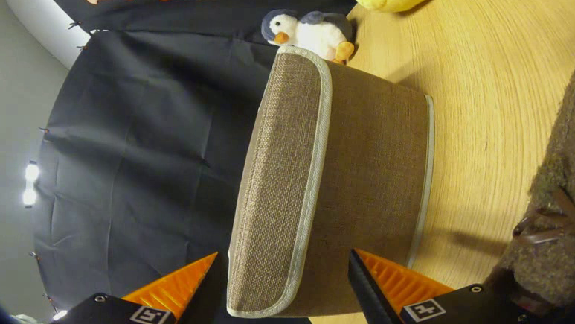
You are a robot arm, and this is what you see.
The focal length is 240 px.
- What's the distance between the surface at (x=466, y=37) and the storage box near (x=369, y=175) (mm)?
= 207
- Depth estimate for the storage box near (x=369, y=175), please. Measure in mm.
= 208
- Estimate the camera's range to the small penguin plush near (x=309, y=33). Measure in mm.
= 455
